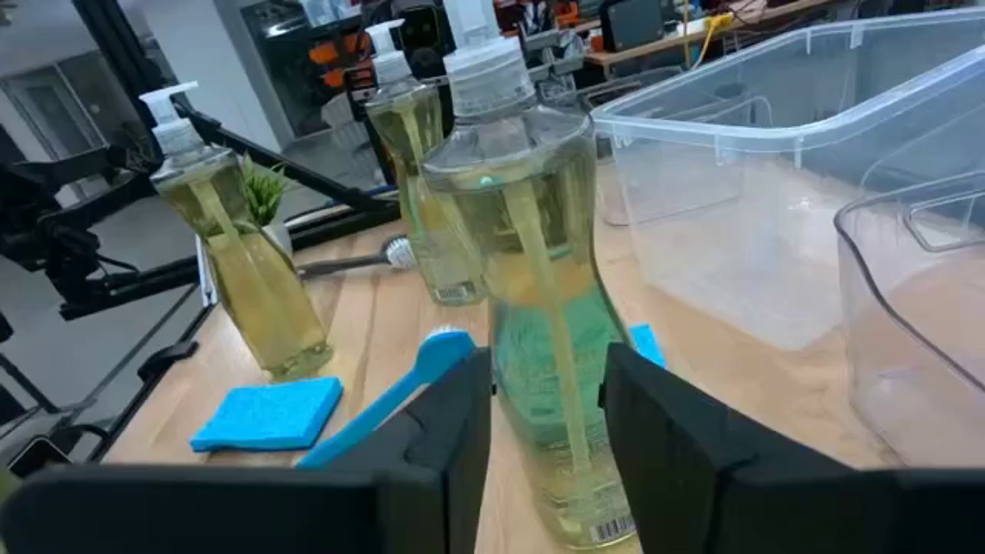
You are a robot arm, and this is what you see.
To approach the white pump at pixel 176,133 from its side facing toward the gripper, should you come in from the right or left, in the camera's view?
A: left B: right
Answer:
B: right
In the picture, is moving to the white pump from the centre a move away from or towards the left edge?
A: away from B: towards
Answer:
B: towards
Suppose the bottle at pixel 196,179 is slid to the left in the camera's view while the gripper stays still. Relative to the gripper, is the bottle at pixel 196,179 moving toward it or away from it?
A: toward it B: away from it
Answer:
B: away from it
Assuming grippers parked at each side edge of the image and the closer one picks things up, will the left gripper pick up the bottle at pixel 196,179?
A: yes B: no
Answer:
A: yes
